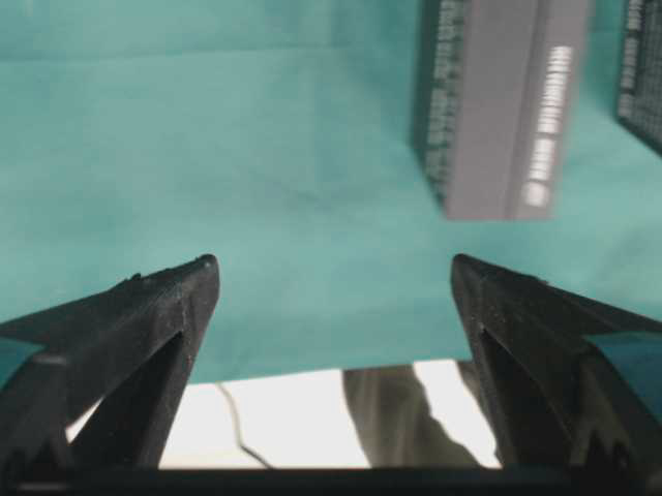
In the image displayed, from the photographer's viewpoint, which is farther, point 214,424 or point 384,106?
point 214,424

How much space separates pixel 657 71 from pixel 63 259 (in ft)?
1.16

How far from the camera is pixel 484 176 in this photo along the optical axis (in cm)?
30.3

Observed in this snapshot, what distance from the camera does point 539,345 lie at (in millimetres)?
105

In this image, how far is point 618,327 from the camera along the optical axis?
0.11 meters

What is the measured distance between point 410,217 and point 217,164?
4.89 inches

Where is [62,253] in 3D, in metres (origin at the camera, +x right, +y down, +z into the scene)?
(-0.158, 0.007, 0.404)

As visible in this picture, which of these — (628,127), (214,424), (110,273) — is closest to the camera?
(628,127)

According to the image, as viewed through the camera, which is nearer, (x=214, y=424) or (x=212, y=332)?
(x=212, y=332)

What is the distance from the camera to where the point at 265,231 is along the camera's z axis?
1.347 feet

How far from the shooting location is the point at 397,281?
440mm

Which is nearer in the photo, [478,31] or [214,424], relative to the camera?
[478,31]

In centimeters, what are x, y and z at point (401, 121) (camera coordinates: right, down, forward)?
(4.8, -7.1, 38.2)

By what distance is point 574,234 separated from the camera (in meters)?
0.43

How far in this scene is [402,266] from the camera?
0.43 metres

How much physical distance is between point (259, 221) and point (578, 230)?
210 millimetres

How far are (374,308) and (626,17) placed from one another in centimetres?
23.2

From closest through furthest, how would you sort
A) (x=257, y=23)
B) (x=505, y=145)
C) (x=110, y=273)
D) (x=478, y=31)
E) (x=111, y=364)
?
1. (x=111, y=364)
2. (x=478, y=31)
3. (x=505, y=145)
4. (x=257, y=23)
5. (x=110, y=273)

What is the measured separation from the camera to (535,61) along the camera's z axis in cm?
27.8

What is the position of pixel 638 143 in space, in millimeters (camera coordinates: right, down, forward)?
(197, -62, 405)

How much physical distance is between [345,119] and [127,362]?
286 mm

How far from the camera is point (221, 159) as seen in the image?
15.06 inches
